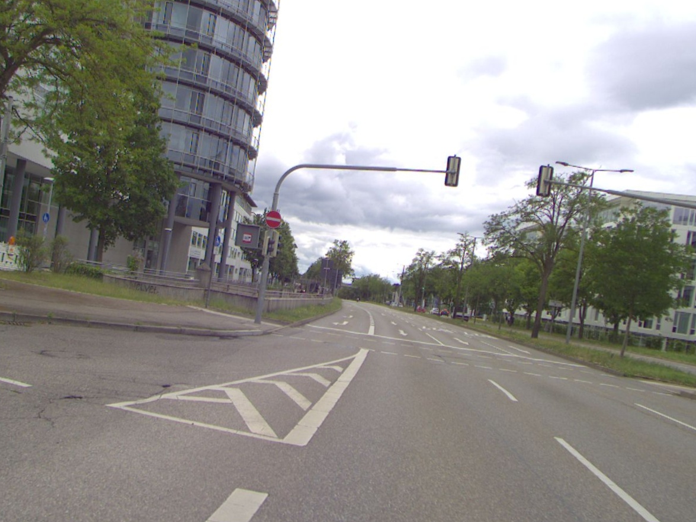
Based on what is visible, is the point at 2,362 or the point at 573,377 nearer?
the point at 2,362

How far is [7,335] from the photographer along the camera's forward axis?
9.32 metres

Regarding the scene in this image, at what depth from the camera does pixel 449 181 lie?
797 inches

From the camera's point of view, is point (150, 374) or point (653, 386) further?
point (653, 386)

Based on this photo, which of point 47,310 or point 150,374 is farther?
point 47,310

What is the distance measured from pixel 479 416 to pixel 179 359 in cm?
494

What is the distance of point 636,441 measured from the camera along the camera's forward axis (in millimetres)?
8355

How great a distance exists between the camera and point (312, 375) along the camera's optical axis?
33.5 feet

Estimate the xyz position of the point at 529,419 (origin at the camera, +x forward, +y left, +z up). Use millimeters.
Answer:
(8901, -2671, -2274)

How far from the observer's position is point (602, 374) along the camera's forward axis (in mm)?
21166

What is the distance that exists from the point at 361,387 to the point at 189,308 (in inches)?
471

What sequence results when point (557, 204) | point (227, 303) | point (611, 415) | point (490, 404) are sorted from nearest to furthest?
point (490, 404) < point (611, 415) < point (227, 303) < point (557, 204)

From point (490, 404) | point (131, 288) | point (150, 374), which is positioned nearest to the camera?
point (150, 374)

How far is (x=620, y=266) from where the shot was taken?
2644cm

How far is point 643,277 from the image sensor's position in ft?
92.1

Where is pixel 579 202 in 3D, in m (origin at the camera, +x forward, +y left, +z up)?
(37.51, -14.00, 3.38)

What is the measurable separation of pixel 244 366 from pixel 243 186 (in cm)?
5140

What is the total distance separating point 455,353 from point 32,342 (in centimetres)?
1471

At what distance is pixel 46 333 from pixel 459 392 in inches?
303

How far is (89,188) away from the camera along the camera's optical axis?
2898cm

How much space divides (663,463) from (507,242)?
33.9m

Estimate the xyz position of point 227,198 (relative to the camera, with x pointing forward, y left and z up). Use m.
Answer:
(59.65, 12.53, 6.22)

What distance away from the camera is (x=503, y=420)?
853 centimetres
